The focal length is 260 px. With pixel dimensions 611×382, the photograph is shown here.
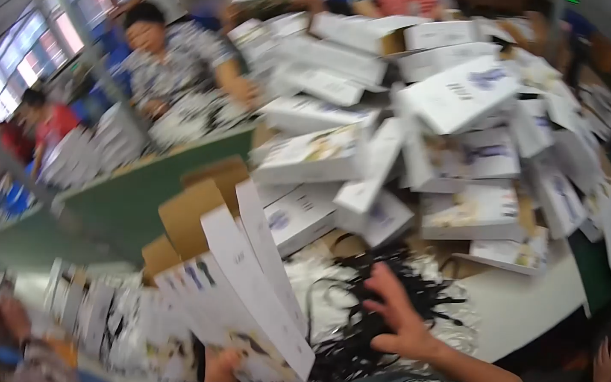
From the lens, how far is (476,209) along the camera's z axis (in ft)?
1.318

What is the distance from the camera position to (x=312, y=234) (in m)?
0.543

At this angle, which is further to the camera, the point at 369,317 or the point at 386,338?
the point at 369,317

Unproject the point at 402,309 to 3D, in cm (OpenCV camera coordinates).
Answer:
(12.3, 15.3, 29.8)

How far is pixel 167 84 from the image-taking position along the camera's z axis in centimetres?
104.4

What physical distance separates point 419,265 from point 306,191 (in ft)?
0.934

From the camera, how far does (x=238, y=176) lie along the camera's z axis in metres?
0.291

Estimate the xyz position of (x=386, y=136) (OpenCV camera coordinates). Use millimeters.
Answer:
(159, -107, 495)

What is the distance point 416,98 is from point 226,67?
0.712m

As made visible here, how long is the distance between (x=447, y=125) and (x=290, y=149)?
288 millimetres

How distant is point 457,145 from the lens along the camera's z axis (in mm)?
419

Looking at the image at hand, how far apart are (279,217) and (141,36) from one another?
0.975 m

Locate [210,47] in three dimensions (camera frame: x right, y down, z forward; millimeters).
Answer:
(-384, -565, 881)

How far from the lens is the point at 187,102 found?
97.6 cm

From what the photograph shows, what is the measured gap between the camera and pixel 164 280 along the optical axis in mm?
249

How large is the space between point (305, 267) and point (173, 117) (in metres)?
0.866

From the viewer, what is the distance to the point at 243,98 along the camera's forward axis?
81.6 centimetres

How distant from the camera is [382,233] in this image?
1.563 feet

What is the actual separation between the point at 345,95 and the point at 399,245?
1.024ft
